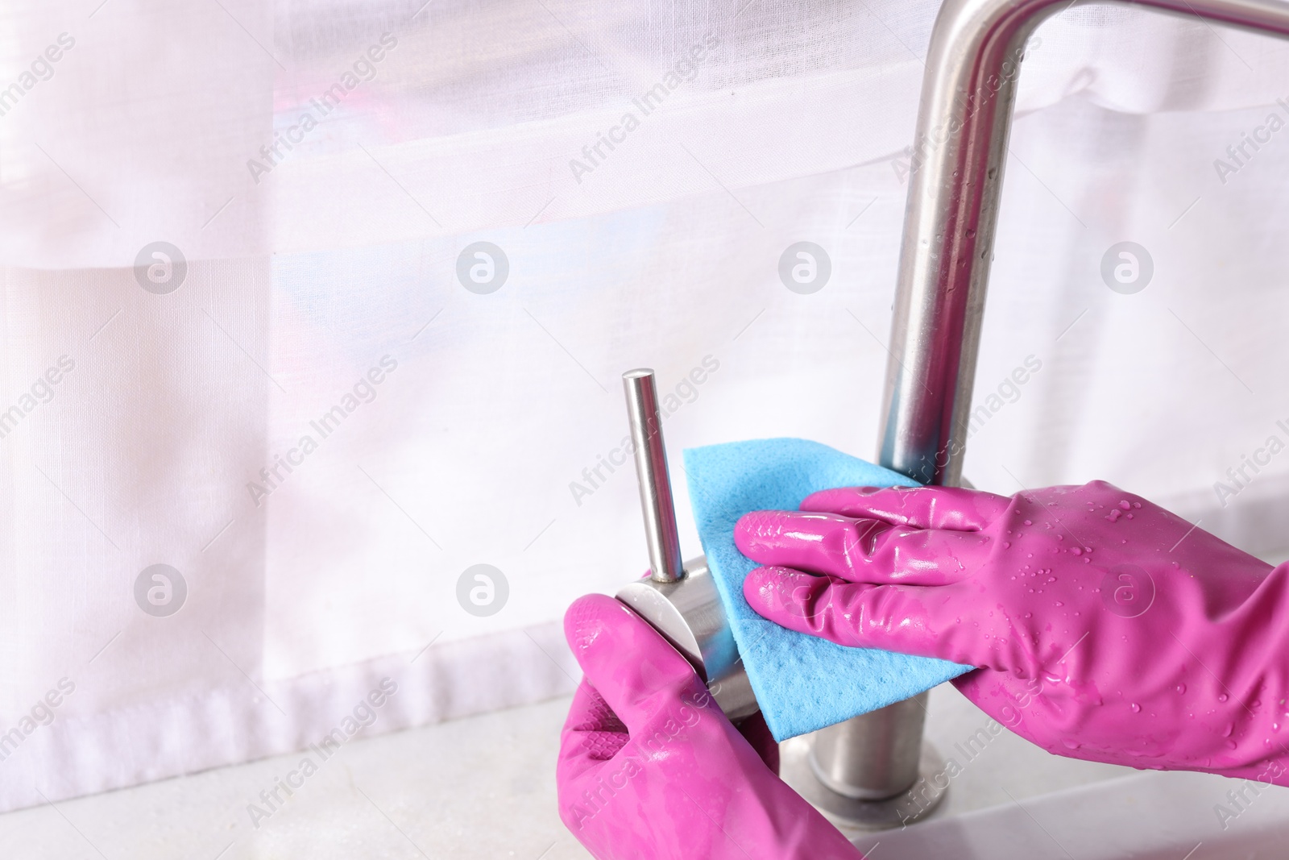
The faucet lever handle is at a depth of 38.0 centimeters.
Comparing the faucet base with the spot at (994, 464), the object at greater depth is the spot at (994, 464).
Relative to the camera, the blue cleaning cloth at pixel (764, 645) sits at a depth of 37.3 centimeters.
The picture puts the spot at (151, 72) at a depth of 38.6 centimeters.
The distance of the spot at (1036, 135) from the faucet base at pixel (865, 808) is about 26.4 centimeters.
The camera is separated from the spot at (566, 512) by 51.0 centimeters.
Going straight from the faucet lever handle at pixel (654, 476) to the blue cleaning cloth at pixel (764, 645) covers 5.9 centimeters.
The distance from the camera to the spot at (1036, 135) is 49.7 centimeters.
